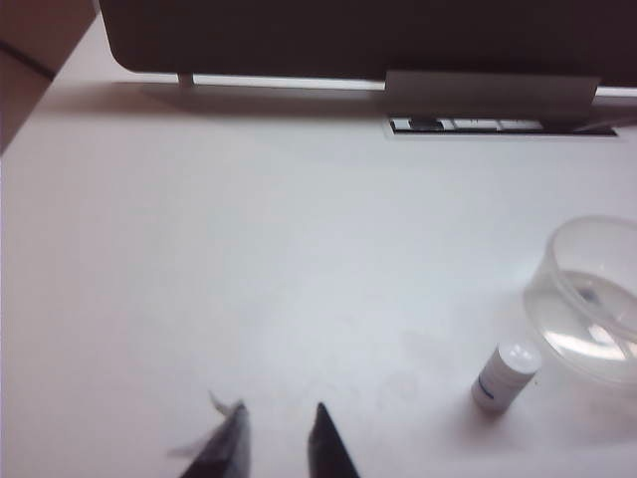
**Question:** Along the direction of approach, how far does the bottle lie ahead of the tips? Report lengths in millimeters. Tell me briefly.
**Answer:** 183 millimeters or so.

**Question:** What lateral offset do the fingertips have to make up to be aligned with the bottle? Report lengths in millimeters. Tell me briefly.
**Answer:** Probably 141 millimeters to the right.

